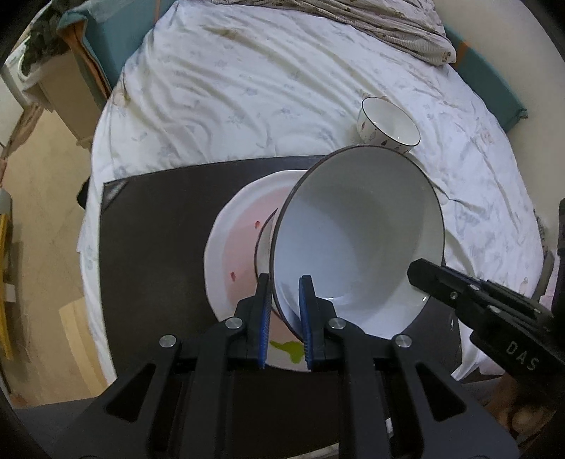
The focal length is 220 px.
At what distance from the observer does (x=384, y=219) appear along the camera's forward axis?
142 mm

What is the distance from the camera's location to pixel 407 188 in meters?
0.121

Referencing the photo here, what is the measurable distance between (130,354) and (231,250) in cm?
17.8

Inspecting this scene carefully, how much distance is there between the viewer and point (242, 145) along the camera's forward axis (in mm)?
279

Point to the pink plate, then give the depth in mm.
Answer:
(237,254), 206 mm

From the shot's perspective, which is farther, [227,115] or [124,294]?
[227,115]

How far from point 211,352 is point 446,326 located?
1.166 feet

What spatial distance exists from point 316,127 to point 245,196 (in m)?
0.190

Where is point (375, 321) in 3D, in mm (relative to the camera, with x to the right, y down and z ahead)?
(65, 67, 136)

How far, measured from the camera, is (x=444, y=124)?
1.287ft

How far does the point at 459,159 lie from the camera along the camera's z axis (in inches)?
14.08

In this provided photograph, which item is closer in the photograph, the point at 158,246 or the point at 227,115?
the point at 158,246

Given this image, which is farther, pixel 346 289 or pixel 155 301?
pixel 155 301

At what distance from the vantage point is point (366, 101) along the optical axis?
0.298 metres

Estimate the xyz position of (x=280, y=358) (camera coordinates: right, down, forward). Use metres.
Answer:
(-0.003, 0.114, 0.166)

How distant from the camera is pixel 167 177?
242 mm

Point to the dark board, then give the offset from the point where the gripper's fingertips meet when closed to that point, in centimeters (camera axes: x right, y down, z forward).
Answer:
(152, 230), offset (-15.2, -3.2, 8.9)

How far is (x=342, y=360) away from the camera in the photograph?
0.061 m

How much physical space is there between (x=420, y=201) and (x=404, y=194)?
0.012 meters
